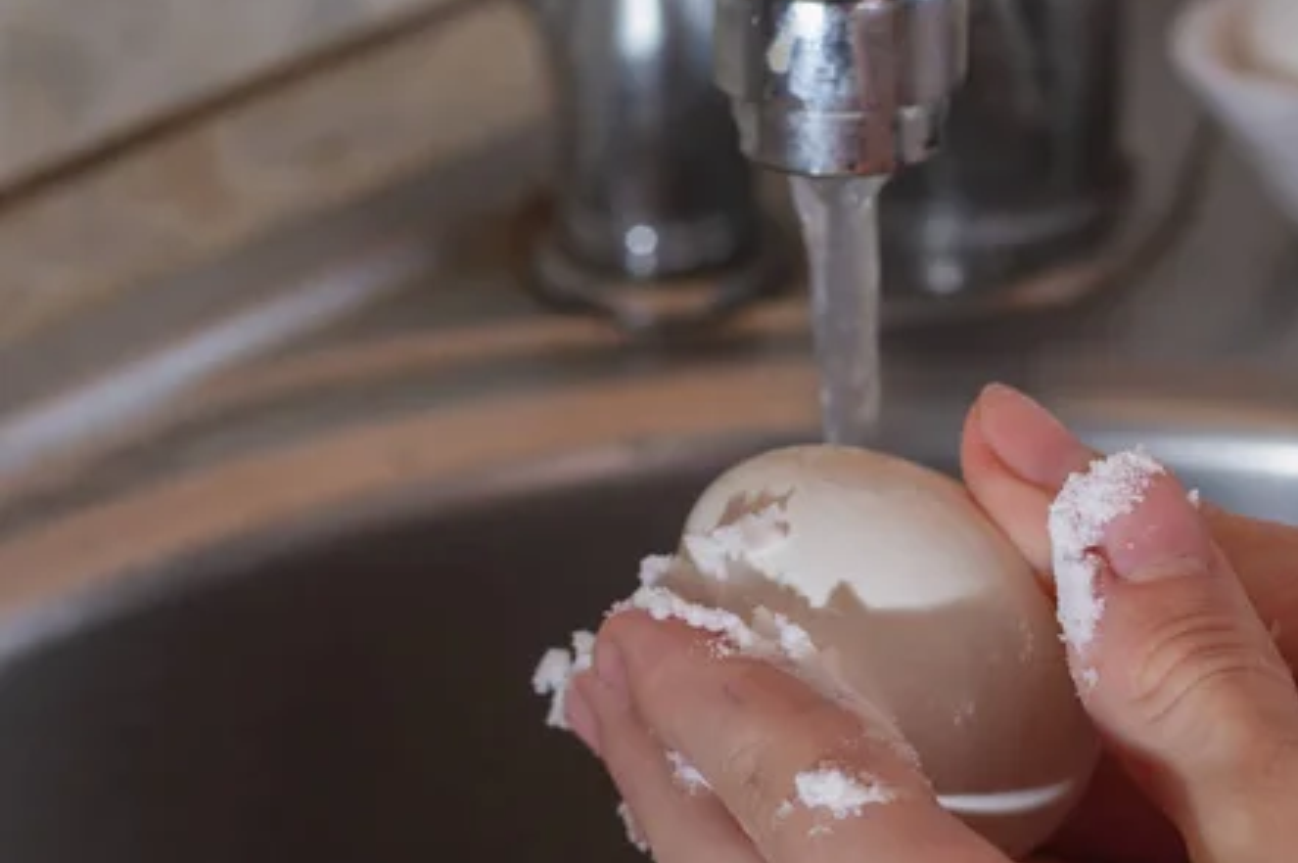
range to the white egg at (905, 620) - 33 cm
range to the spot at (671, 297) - 46 cm
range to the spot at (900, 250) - 47 cm
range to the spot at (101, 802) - 41 cm
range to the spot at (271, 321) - 45 cm
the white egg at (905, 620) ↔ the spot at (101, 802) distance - 14 cm
